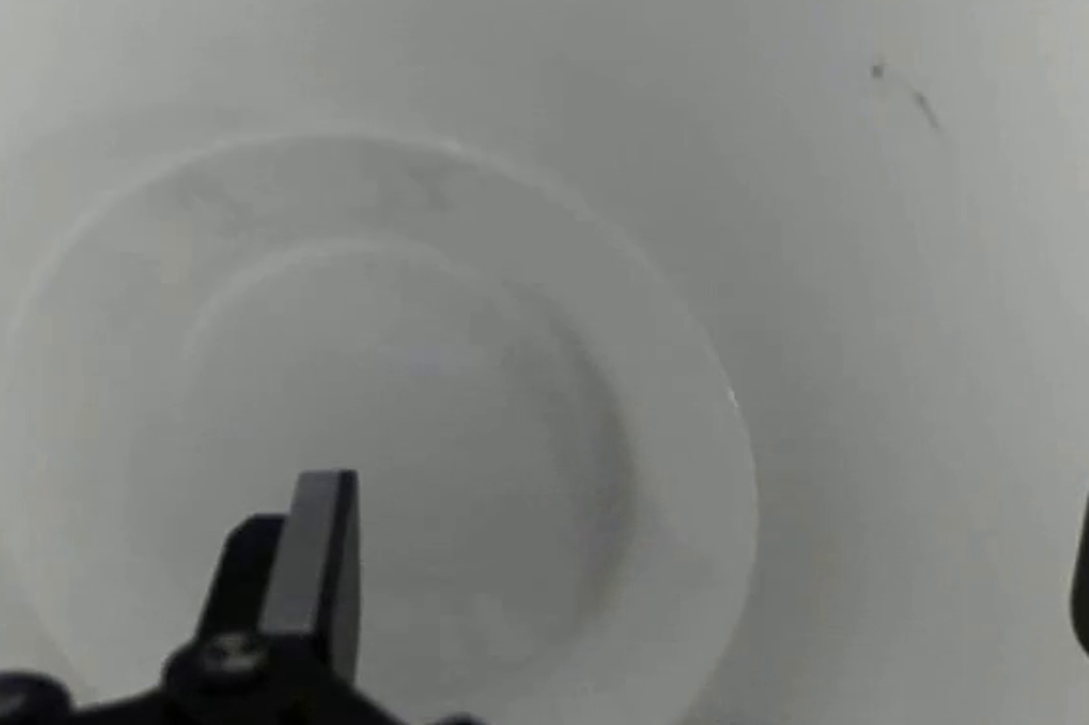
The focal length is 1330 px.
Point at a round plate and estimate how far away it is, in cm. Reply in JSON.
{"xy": [415, 417], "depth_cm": 32.3}
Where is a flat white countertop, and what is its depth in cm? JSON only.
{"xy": [1074, 169], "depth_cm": 27.8}
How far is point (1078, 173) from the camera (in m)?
0.278
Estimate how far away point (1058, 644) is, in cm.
31.8
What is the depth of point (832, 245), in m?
0.293
